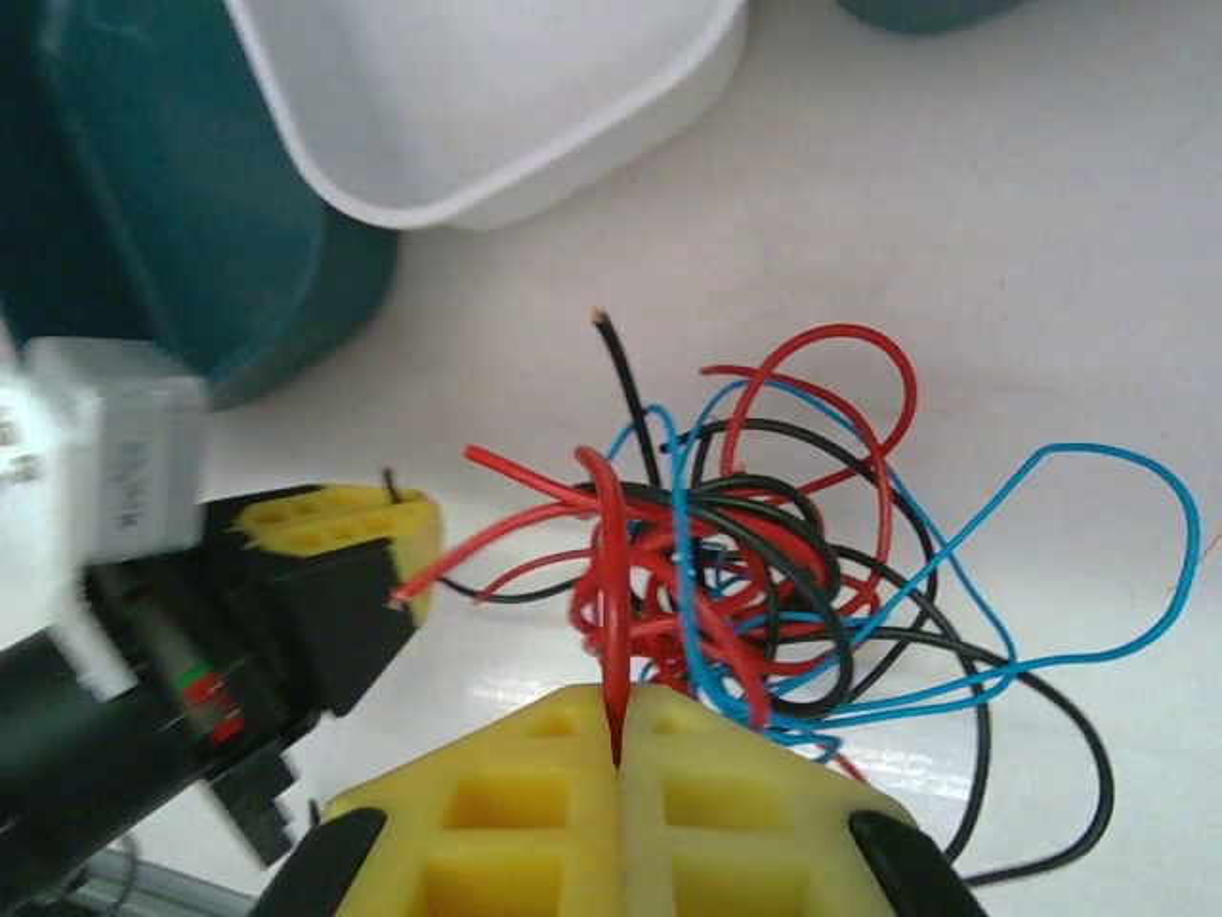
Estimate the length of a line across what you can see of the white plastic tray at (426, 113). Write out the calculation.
Real span ≈ 14.1 cm
Opposite edges: (273, 114), (699, 114)
Span in the image = 699 - 273 = 426 px
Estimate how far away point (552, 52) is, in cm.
28.2
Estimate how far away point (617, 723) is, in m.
0.080
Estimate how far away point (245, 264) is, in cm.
33.9
